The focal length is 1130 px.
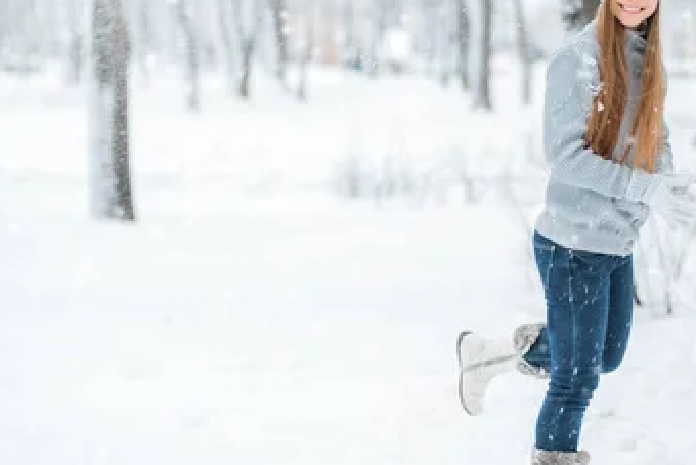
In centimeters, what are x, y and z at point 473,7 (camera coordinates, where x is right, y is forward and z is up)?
(231, 2048, 413)

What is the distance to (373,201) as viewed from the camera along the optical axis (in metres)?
12.7

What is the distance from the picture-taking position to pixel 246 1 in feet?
77.8

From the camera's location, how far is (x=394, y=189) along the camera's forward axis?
12.9 m

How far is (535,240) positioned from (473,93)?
18.1 meters

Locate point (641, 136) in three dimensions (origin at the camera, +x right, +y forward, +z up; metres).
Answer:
(0.87, 3.32, 0.28)

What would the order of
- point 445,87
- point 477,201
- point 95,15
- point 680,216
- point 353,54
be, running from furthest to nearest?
point 353,54 → point 445,87 → point 477,201 → point 95,15 → point 680,216

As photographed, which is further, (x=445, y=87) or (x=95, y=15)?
(x=445, y=87)

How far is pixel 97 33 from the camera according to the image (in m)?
10.1

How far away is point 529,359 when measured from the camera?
3.91m

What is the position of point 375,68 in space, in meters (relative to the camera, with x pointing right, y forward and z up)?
(0.71, 28.97, 4.23)

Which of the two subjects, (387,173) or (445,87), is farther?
(445,87)

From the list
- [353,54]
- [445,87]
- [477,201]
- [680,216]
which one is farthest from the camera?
[353,54]

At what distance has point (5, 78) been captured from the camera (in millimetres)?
32970

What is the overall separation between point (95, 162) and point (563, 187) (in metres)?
7.52

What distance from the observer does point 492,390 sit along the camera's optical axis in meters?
5.30

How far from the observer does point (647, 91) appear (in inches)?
132

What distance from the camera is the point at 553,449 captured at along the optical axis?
140 inches

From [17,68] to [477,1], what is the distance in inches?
871

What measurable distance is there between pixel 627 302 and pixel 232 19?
65.6 ft

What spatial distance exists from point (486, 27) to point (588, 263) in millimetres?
18021

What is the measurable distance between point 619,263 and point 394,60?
36.2m

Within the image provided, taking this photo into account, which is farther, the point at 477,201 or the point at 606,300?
the point at 477,201
